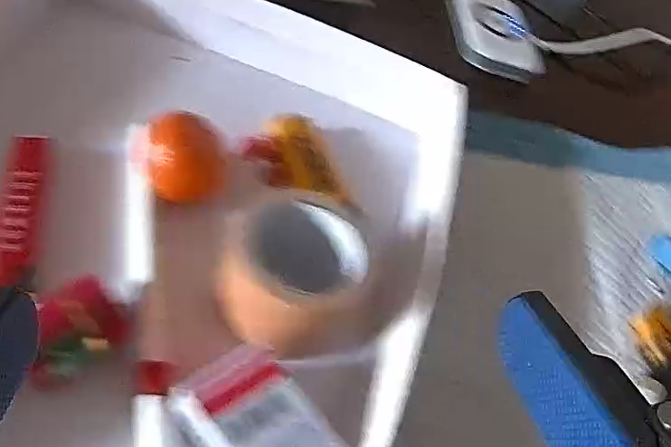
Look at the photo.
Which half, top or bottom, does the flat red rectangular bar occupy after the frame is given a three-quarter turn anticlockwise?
top

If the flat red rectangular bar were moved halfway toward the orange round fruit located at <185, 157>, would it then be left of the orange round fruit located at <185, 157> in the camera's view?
yes

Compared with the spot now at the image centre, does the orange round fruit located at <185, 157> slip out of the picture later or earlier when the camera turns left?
later

